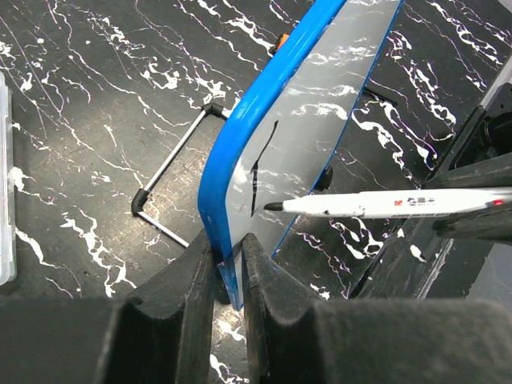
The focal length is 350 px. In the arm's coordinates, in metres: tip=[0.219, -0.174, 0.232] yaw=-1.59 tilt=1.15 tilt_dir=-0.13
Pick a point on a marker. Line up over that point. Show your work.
Marker: at (412, 202)
Spot straight below the gripper: (227, 236)
Offset right in the image ~ 0.057 m
Offset up in the image ~ 0.008 m
Image right, in the arm's axes = (cos(yaw), sin(yaw)) = (cos(-1.59), sin(-1.59)) = (-0.019, -1.000)
Image up, in the arm's axes = (-sin(yaw), cos(yaw)) = (1.000, -0.019)
Move = offset right * image right + offset up * image up = 0.057 * (-0.019, -1.000) + 0.008 * (1.000, -0.019) = (0.007, -0.057) m
New position = tip + move = (0.219, -0.174) + (0.007, -0.057) = (0.226, -0.231) m
Distance to move = sqrt(0.007**2 + (-0.057)**2) = 0.057 m
Already lined up (within 0.02 m)? 0.057 >= 0.02, so no
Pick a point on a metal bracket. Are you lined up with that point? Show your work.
Metal bracket: at (176, 151)
Spot straight below the gripper: (227, 236)
Offset right in the image ~ -0.006 m
Offset up in the image ~ 0.124 m
Image right, in the arm's axes = (cos(yaw), sin(yaw)) = (cos(-1.59), sin(-1.59)) = (-0.019, -1.000)
Image up, in the arm's axes = (-sin(yaw), cos(yaw)) = (1.000, -0.019)
Move = offset right * image right + offset up * image up = -0.006 * (-0.019, -1.000) + 0.124 * (1.000, -0.019) = (0.124, 0.004) m
New position = tip + move = (0.219, -0.174) + (0.124, 0.004) = (0.343, -0.170) m
Distance to move = sqrt(0.124**2 + 0.004**2) = 0.124 m
Lined up (within 0.02 m)? 0.124 >= 0.02, so no
